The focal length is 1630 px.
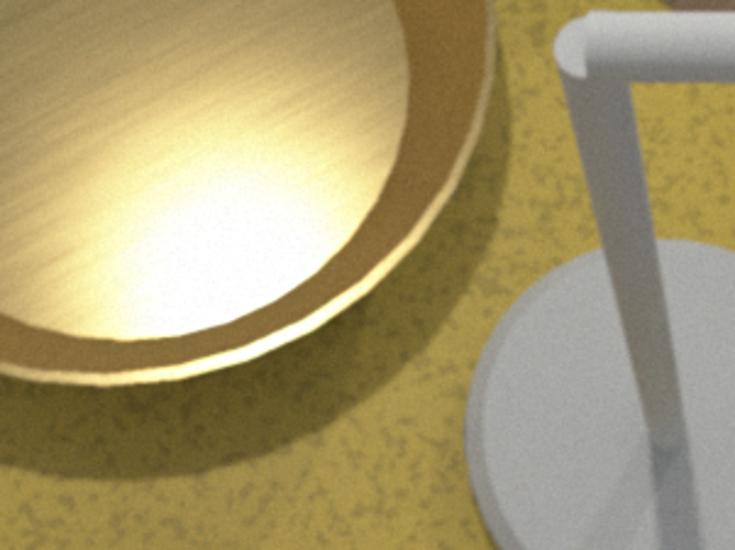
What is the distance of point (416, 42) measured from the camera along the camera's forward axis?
1.827ft

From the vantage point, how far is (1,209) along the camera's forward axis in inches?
21.32

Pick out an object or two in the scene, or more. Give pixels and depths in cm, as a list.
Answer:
- pan [140,30]: 56.4 cm

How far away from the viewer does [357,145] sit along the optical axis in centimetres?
55.0

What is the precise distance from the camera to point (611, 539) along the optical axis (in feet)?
1.613
